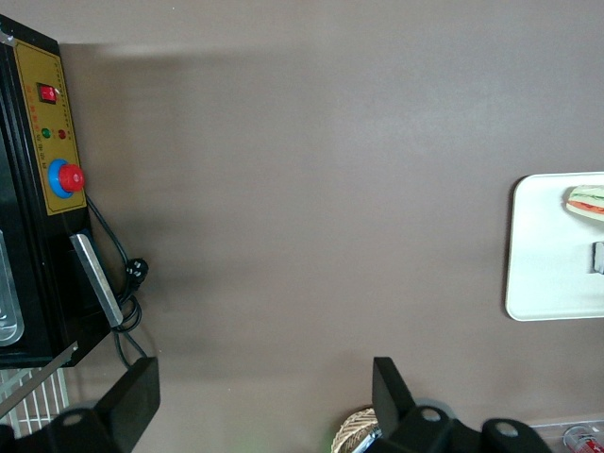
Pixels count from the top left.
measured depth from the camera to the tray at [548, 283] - 0.638 metres.
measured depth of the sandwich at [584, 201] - 0.579 metres.
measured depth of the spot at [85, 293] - 0.543 metres.
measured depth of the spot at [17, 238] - 0.454 metres.
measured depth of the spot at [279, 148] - 0.587 metres.
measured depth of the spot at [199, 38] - 0.553 metres.
